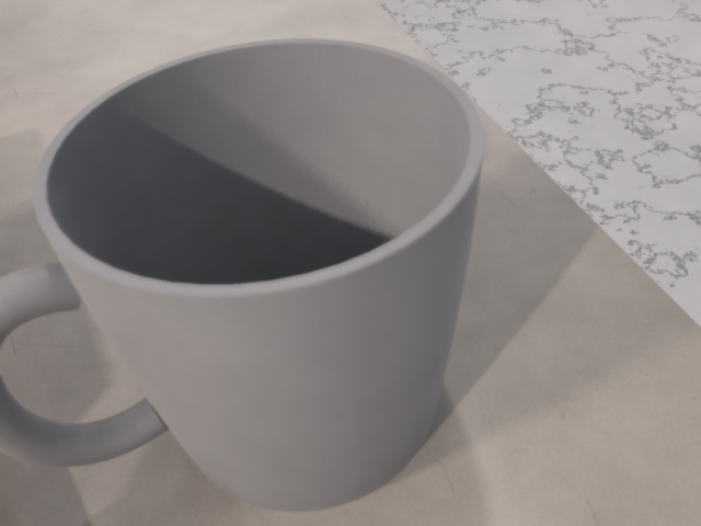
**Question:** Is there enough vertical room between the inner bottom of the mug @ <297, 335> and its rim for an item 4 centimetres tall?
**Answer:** Yes

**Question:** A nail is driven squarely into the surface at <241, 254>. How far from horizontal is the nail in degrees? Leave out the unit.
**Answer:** 7

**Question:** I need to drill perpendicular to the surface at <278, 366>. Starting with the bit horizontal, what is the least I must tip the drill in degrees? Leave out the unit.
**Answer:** 4

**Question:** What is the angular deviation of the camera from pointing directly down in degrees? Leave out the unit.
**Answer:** 47

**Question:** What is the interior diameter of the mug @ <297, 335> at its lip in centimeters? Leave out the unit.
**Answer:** 9

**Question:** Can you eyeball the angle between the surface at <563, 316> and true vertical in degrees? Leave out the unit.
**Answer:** 90

